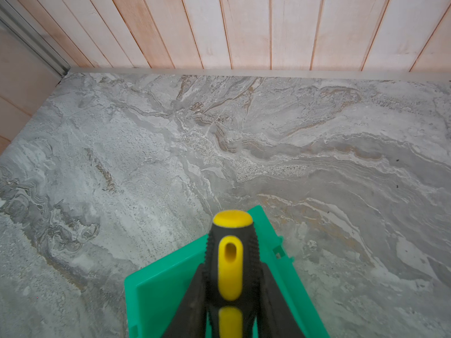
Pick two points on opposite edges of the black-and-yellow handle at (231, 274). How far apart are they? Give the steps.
Actual size ≈ 2.2 cm
Opposite edges: (205, 274), (260, 274)
Size in pixels = 260 - 205 = 55 px
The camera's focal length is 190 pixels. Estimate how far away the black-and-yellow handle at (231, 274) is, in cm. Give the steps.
Distance = focal length * actual size / size in pixels = 190 * 2.2 / 55 = 7.6 cm
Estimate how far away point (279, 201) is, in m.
0.221
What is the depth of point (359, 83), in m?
0.268
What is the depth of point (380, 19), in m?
0.241
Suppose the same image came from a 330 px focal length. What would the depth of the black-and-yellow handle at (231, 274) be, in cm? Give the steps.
Distance = focal length * actual size / size in pixels = 330 * 2.2 / 55 = 13.2 cm
